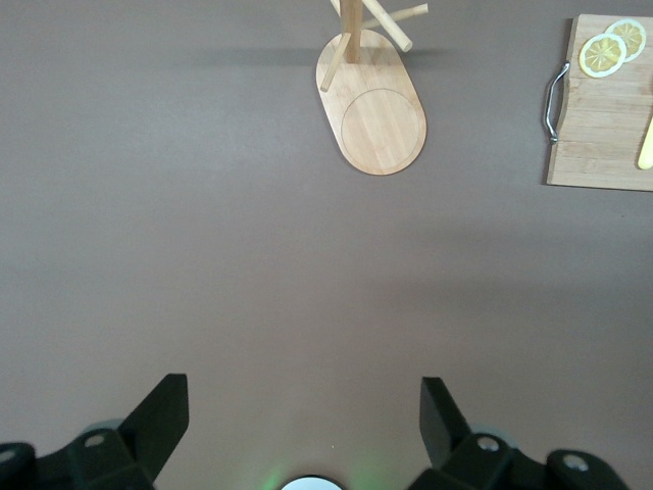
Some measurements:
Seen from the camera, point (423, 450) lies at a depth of 70 cm.
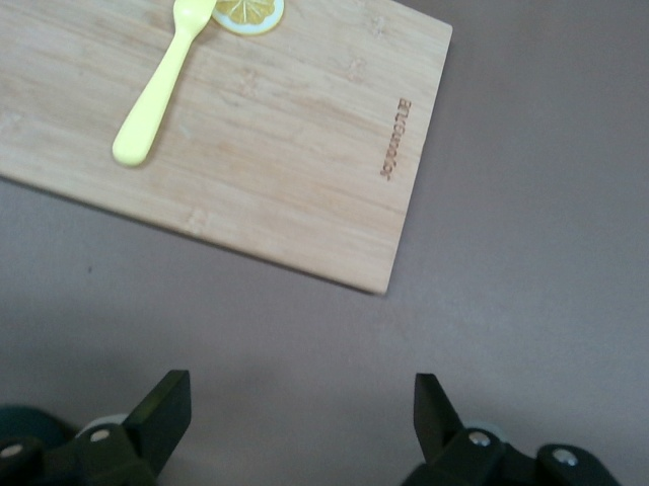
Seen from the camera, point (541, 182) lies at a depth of 34 cm.
